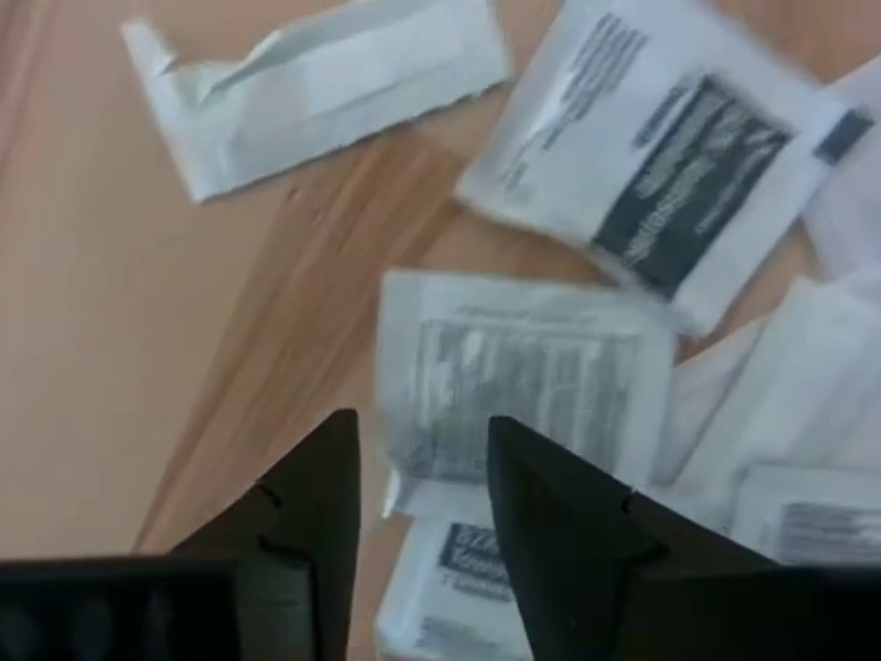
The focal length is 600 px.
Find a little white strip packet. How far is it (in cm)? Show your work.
Position in the image: (834, 340)
Edge pixels: (722, 507), (860, 301)
Span in pixels = √((860 - 722)² + (507 - 301)²) = 248 px
Actual span ≈ 4.7 cm
Distance = focal length × actual span / span in pixels = 600 × 4.7 / 248 = 11.4 cm
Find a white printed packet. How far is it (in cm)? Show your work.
Position in the image: (670, 144)
Edge pixels: (528, 69), (790, 224)
Span in pixels = √((790 - 528)² + (224 - 69)²) = 304 px
Actual span ≈ 5.6 cm
Distance = focal length × actual span / span in pixels = 600 × 5.6 / 304 = 11.1 cm
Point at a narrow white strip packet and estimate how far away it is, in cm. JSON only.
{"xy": [450, 617], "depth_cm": 12.8}
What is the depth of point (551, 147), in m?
0.105
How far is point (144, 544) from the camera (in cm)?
12.6
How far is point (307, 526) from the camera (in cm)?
6.6
